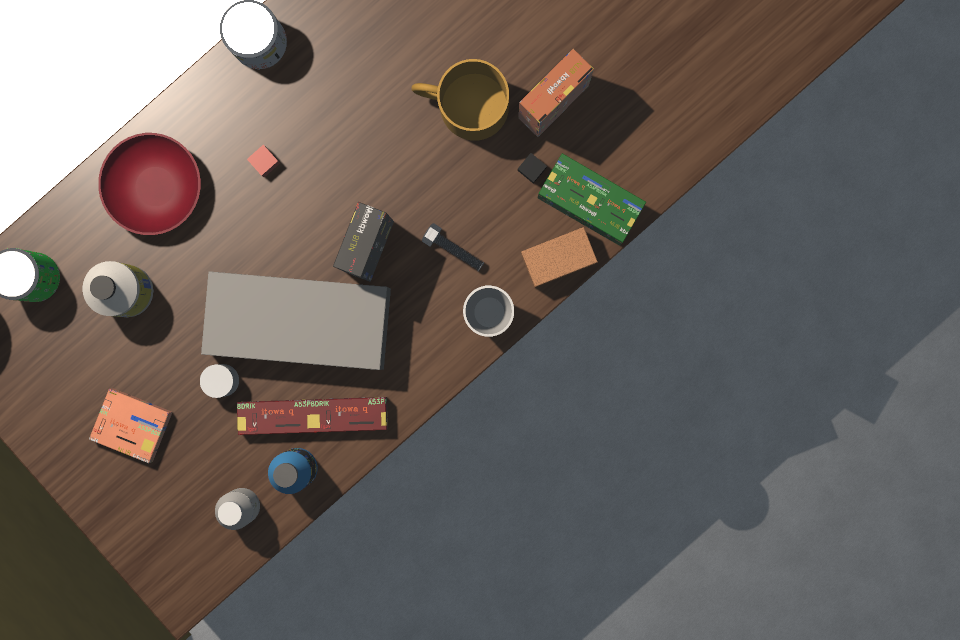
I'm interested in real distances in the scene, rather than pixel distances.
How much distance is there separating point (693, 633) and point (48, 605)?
1161 millimetres

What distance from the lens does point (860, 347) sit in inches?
130.92

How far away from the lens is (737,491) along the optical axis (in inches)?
130.90

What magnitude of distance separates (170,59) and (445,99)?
3.282ft

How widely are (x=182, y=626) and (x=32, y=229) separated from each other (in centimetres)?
56.4

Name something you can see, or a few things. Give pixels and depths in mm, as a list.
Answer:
- box (296, 320): 2422 mm
- bowl (149, 183): 2504 mm

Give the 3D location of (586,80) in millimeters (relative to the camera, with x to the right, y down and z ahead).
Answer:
(135, -304, 2393)

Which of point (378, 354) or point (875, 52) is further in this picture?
point (875, 52)

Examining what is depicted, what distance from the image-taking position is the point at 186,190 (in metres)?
2.50

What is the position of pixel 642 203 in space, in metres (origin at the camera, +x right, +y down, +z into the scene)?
(0.209, -0.150, 2.421)

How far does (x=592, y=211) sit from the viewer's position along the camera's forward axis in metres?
2.42

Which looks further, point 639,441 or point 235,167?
point 639,441

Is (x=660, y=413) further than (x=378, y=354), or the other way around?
(x=660, y=413)

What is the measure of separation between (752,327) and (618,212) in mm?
968

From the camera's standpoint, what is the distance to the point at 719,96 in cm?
250.0

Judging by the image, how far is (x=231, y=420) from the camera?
2503 mm

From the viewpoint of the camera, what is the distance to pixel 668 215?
3.33 meters

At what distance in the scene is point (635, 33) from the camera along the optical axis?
8.211ft
